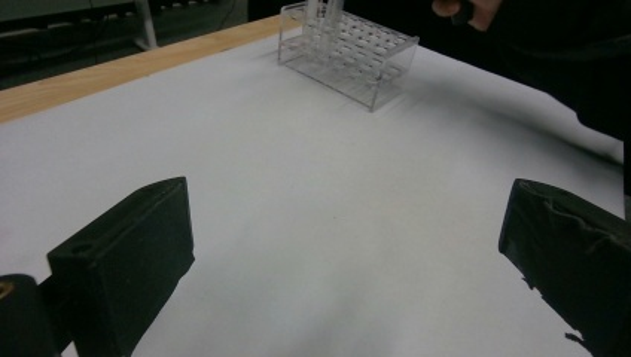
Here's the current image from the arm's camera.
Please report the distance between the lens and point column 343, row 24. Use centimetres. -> about 39.3 centimeters
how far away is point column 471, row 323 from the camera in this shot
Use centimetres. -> about 21.5 centimeters
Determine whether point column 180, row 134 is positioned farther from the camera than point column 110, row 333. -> yes
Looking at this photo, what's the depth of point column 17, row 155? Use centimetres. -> about 26.7 centimeters
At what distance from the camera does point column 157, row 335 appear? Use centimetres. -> about 18.4 centimeters
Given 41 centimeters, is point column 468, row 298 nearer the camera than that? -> yes
